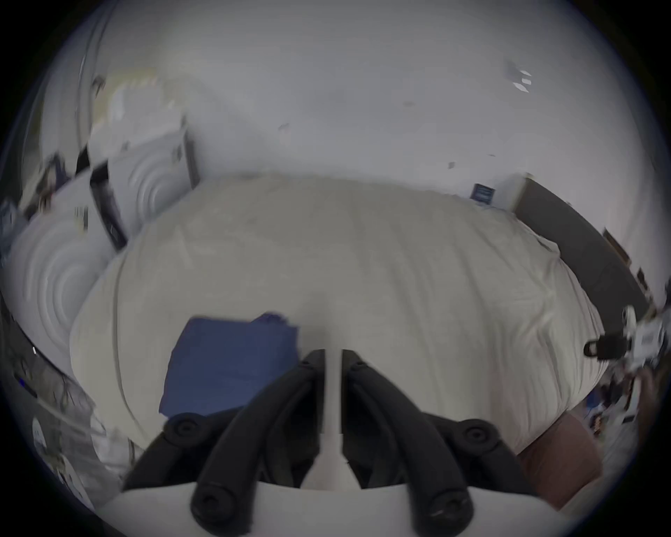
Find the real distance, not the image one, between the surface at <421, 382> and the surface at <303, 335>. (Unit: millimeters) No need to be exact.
around 215mm
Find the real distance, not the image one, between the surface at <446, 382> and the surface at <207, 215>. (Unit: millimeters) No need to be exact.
around 792mm
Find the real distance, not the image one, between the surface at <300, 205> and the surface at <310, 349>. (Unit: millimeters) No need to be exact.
around 501mm
